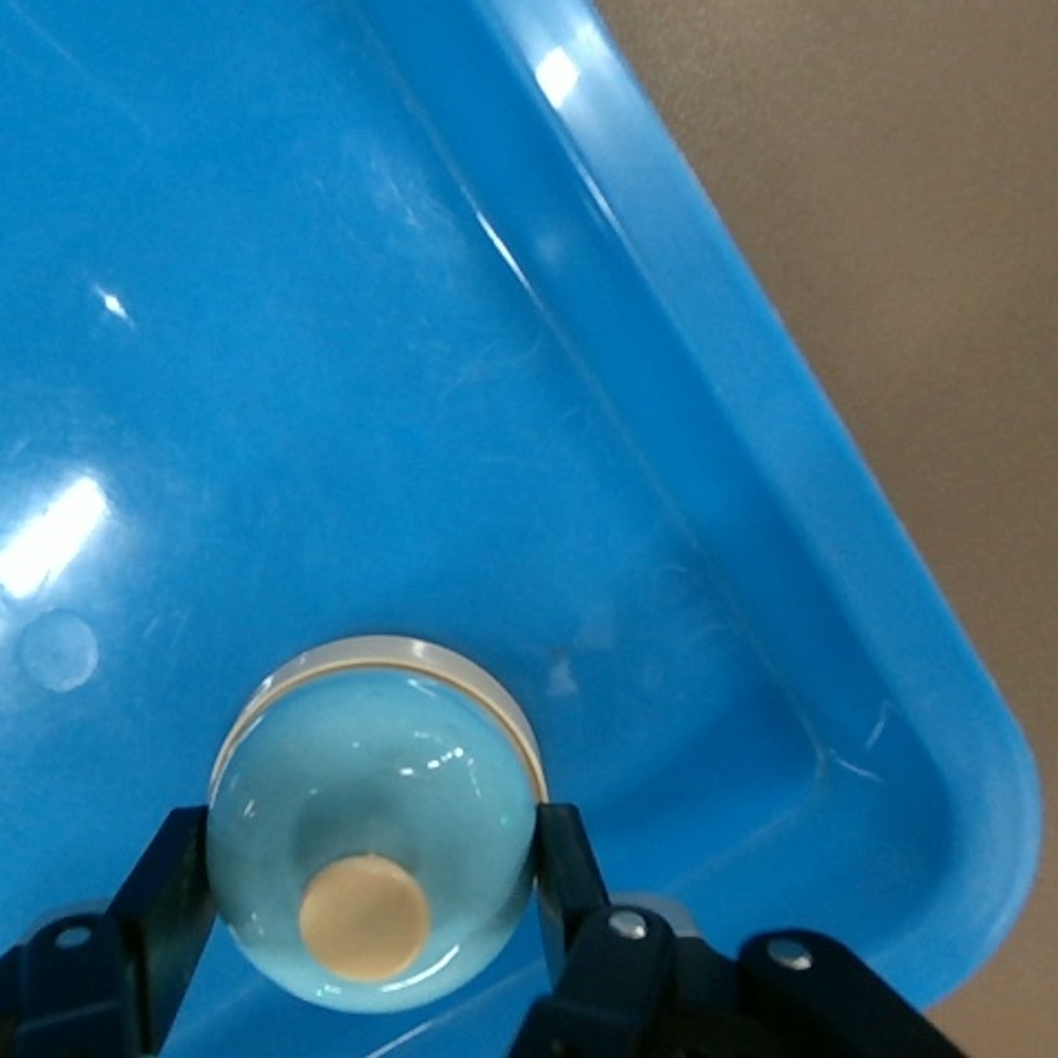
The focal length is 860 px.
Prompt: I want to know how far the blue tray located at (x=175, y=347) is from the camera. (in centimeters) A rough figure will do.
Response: 16 cm.

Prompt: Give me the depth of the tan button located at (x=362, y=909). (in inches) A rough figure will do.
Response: 5 in.

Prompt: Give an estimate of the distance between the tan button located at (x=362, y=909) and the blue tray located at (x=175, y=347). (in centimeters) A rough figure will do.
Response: 10 cm.

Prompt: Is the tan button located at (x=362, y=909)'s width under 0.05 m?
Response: Yep.

